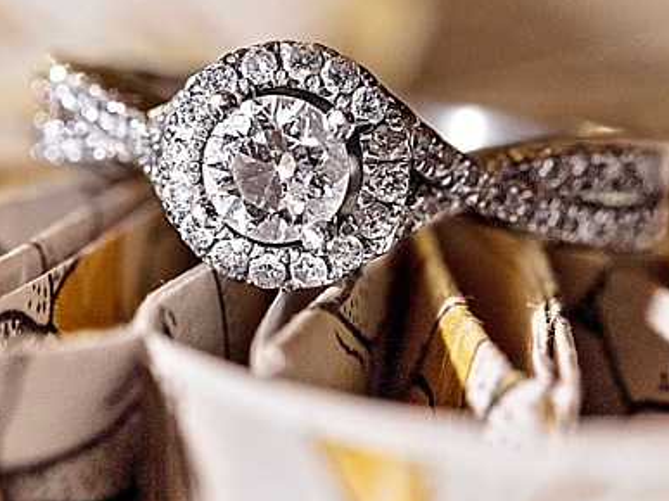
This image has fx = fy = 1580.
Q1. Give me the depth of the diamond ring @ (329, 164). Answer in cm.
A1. Close to 5.1 cm.

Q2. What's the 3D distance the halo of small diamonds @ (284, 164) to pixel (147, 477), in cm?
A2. Best guess: 1.1 cm.

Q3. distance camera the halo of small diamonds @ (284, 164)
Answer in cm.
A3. I'd say 5.1 cm.

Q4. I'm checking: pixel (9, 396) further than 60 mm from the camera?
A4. No.

